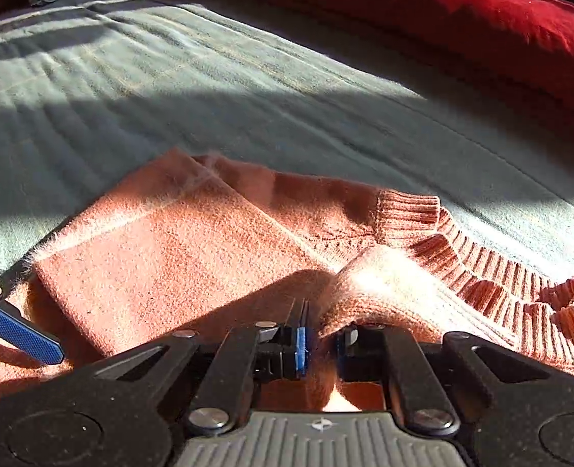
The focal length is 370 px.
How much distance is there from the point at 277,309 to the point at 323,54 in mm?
383

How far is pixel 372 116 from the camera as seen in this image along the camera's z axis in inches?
14.39

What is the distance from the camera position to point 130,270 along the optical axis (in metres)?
0.206

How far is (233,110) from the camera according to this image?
0.358 m

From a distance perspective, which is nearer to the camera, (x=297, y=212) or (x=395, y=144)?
(x=297, y=212)

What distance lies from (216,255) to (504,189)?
0.848ft

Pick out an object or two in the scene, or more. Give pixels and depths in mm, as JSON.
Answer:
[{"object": "ribbed collar", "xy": [487, 279], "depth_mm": 224}, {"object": "green-grey sheet", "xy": [182, 74], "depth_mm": 402}]

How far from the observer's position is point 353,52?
1.547 feet

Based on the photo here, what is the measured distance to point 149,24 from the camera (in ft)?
1.667

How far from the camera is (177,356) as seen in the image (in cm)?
8.2

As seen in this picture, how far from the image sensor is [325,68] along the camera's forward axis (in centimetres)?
43.5

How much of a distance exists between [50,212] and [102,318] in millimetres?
128

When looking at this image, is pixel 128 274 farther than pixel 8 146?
No

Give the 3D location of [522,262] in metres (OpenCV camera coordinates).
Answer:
(0.176, 0.023, 0.245)

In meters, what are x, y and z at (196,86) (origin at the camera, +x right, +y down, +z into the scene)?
(-0.101, -0.159, 0.385)

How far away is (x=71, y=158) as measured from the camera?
0.967 ft

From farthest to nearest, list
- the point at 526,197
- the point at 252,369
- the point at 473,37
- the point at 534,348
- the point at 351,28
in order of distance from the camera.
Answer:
the point at 351,28, the point at 473,37, the point at 526,197, the point at 534,348, the point at 252,369

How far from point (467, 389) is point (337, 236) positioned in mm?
179
